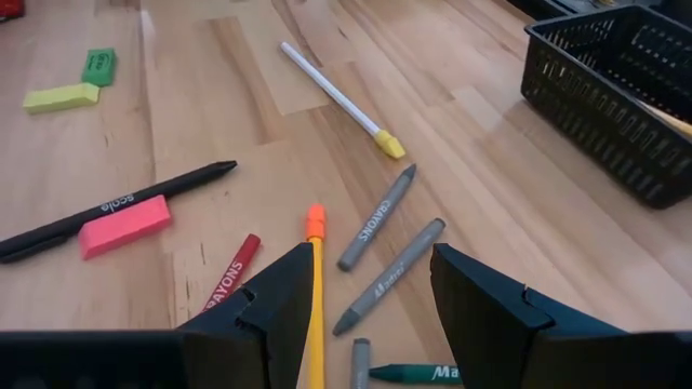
If this photo were mirrored side-to-side, on which side of centre would the pink eraser be: left or right?
right
In the camera image, which way does the gripper travel when it goes straight from the red crayon over to the pink eraser: right or left?
left
Would you be wrong to say the red crayon is in neither the centre nor the left of the picture?
yes
